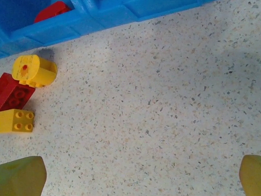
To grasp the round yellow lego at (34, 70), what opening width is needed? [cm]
4.4cm
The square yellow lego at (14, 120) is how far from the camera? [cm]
27.7cm
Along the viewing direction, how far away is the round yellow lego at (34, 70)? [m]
0.279m
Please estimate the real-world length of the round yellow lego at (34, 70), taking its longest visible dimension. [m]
0.067m
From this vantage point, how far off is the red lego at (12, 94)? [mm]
299mm
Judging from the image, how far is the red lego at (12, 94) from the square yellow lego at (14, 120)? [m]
0.045m
